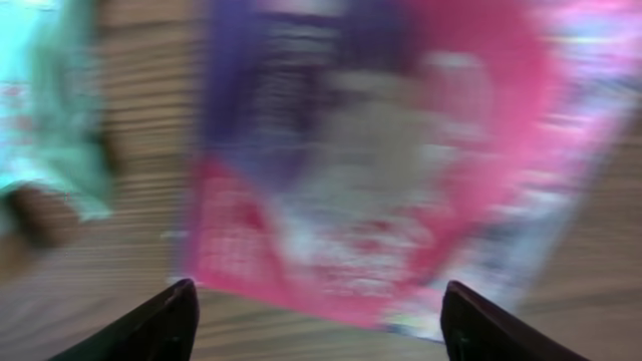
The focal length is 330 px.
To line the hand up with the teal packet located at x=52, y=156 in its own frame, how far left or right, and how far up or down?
113 mm to the left, 23 mm up.
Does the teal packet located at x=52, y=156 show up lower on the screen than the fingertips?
No.
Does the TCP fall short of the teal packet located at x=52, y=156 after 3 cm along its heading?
Yes.
